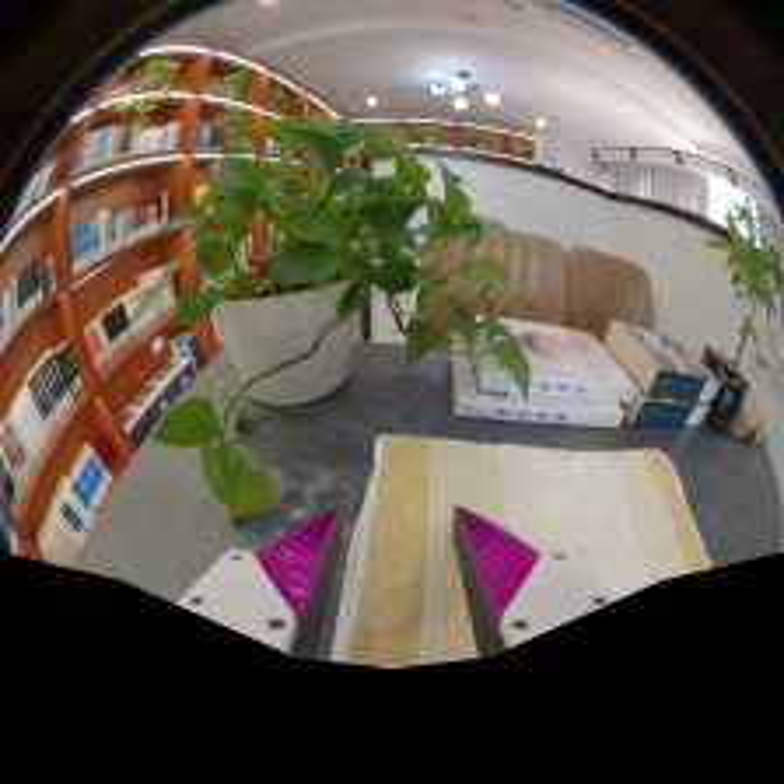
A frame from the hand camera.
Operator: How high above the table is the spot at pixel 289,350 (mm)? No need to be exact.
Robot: About 75 millimetres
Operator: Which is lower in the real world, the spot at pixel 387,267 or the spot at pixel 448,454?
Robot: The spot at pixel 448,454
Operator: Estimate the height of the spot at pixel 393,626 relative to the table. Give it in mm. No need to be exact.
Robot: About 17 millimetres
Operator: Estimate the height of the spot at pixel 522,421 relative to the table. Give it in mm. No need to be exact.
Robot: About 0 millimetres
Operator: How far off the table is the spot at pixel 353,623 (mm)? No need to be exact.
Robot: About 17 millimetres
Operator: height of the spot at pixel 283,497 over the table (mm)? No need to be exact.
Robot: About 0 millimetres
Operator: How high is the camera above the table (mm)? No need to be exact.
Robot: About 210 millimetres
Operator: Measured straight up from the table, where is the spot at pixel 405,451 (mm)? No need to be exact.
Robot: About 19 millimetres
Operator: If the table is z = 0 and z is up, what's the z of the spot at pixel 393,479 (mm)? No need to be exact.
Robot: About 18 millimetres
